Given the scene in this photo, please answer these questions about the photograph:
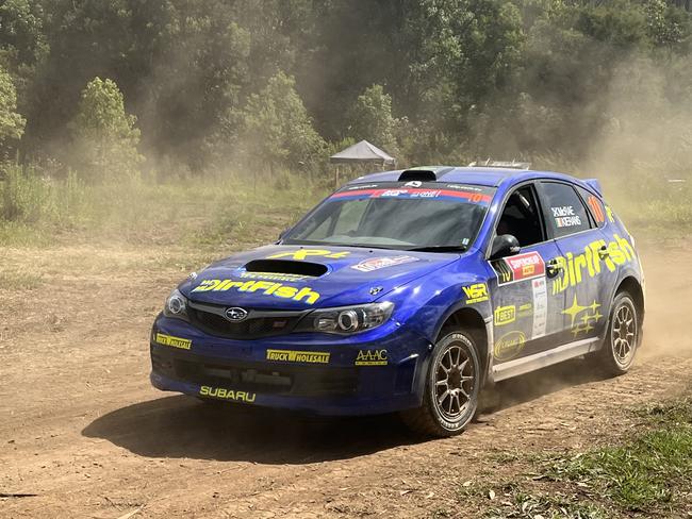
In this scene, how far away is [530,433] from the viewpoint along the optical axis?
19.9 feet

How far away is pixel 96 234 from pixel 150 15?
35.7 metres

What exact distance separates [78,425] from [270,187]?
26935mm

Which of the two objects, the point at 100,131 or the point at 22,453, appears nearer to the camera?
the point at 22,453

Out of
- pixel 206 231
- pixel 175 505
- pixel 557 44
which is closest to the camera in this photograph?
pixel 175 505

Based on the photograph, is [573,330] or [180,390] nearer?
[180,390]

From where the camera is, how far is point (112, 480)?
5.17 meters

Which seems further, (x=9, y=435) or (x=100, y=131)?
(x=100, y=131)

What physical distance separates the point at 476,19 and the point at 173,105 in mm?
24264

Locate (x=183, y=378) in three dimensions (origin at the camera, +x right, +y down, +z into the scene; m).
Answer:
(-0.99, 0.72, 6.02)

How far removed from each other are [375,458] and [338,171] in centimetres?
3033

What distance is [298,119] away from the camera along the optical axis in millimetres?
49344

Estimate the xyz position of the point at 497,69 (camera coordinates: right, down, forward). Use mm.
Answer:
(8193, -10263, 53312)

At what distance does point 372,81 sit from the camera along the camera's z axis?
63344 millimetres

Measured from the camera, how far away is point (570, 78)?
159ft

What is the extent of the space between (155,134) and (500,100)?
59.7ft

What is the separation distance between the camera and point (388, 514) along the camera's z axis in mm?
4508

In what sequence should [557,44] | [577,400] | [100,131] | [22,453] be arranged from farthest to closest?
1. [557,44]
2. [100,131]
3. [577,400]
4. [22,453]

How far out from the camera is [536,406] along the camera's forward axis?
6910 millimetres

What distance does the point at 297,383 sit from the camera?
561 cm

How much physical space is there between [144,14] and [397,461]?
4936cm

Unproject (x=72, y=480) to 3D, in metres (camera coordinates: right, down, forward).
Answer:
(-1.44, 1.16, 5.19)

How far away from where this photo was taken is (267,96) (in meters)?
50.8
